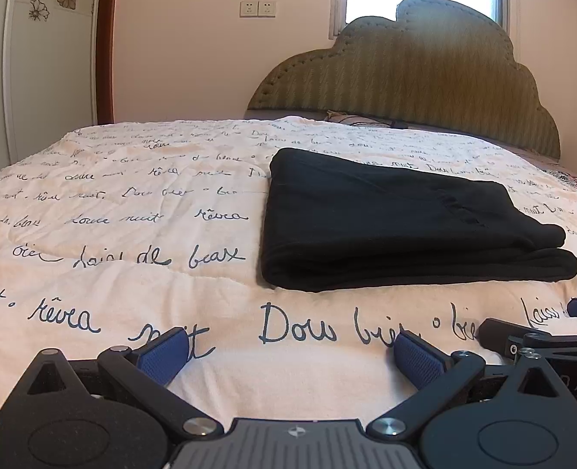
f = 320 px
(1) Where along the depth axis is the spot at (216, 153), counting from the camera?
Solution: 44.4 centimeters.
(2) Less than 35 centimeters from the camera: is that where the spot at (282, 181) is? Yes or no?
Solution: Yes.
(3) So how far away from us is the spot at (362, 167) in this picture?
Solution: 33.1 centimeters.
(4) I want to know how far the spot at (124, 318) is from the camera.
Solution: 13.6 centimeters.
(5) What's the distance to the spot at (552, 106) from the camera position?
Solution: 152.9 centimeters.
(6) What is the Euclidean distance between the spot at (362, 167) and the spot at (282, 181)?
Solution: 10.2 centimeters.
